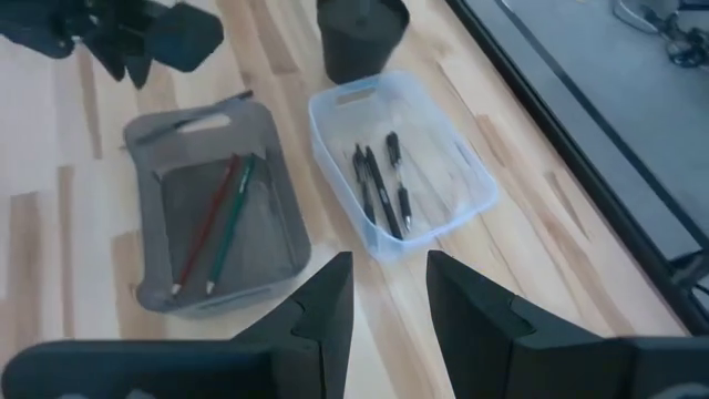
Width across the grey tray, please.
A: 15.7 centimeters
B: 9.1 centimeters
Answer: A
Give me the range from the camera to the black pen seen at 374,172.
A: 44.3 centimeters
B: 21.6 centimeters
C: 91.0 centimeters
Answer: A
